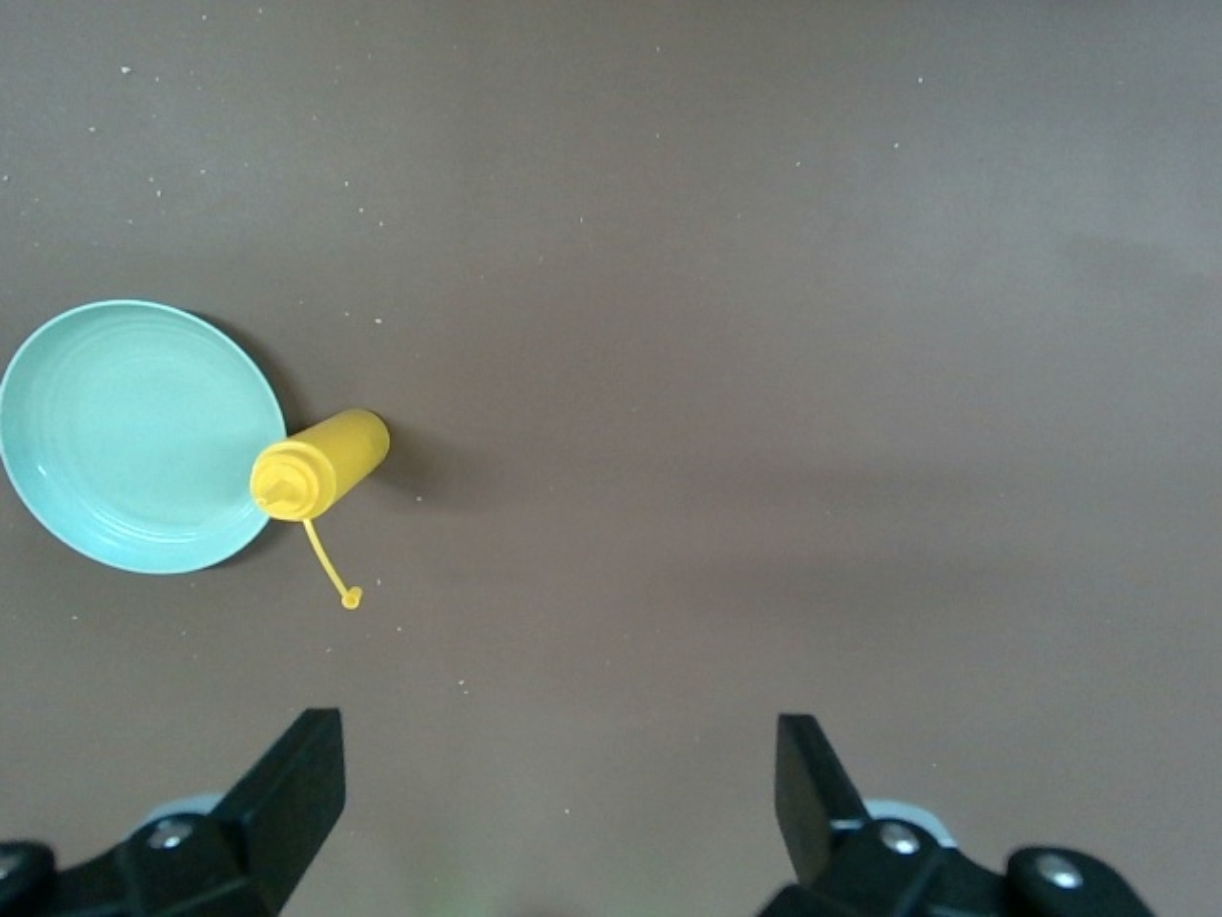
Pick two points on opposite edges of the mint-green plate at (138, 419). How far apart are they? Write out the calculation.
Actual span ≈ 19.7 cm
Edges: (111, 564), (162, 306)
Span in the image = sqrt((162 - 111)^2 + (564 - 306)^2) = 263 px
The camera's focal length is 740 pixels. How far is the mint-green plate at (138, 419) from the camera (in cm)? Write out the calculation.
Distance from the camera = focal length * actual span / span in the image = 740 * 19.7 / 263 = 55.4 cm
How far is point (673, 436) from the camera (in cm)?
56.6
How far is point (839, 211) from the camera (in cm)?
53.7
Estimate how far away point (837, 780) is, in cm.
12.1
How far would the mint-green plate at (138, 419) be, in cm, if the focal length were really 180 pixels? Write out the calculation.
Distance from the camera = focal length * actual span / span in the image = 180 * 19.7 / 263 = 13.5 cm
